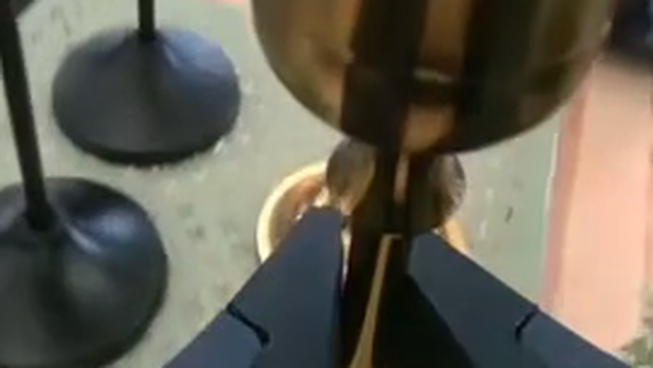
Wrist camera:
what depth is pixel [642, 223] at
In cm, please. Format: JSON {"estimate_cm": 47.9}
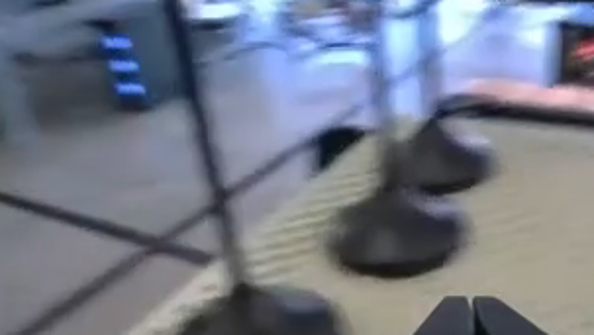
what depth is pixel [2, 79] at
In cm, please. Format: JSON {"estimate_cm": 357.7}
